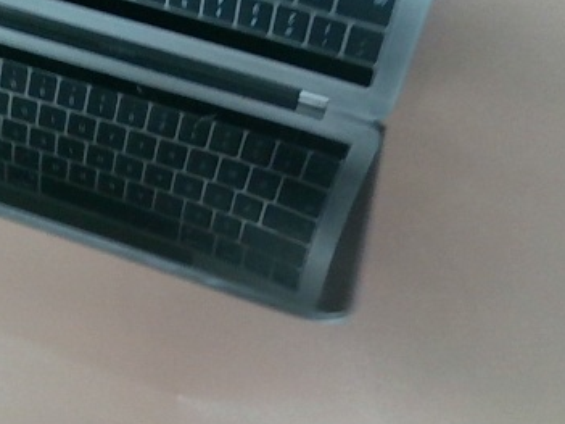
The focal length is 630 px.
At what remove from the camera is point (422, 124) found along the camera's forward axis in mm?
337

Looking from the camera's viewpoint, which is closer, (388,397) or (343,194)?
(343,194)

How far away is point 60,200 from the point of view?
15.75 inches

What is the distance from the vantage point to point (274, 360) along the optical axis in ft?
1.439

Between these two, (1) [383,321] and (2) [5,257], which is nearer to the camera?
(1) [383,321]

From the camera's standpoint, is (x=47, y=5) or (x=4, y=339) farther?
(x=4, y=339)

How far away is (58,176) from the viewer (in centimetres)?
39.0

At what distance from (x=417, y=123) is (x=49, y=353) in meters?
0.342

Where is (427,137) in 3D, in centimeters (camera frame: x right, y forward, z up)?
(7.6, 33.9, 3.9)

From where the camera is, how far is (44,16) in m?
0.346

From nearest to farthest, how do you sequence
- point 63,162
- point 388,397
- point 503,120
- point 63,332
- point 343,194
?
point 503,120
point 343,194
point 63,162
point 388,397
point 63,332

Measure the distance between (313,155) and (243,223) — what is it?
0.204 feet

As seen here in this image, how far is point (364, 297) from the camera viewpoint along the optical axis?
1.300ft

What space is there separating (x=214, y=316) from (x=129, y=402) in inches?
5.10

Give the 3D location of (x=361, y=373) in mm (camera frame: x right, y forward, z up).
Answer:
(54, 427, -111)

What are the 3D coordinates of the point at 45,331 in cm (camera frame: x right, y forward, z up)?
(-18.8, 47.7, -9.4)

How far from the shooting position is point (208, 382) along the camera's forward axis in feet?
1.524

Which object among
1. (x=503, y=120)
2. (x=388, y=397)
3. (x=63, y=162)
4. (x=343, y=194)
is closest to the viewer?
(x=503, y=120)

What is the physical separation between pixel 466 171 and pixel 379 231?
6.0 centimetres

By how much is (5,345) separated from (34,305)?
0.203 ft

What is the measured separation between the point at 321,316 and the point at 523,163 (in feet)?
0.514

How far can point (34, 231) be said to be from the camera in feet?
1.396

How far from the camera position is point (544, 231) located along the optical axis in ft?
1.149
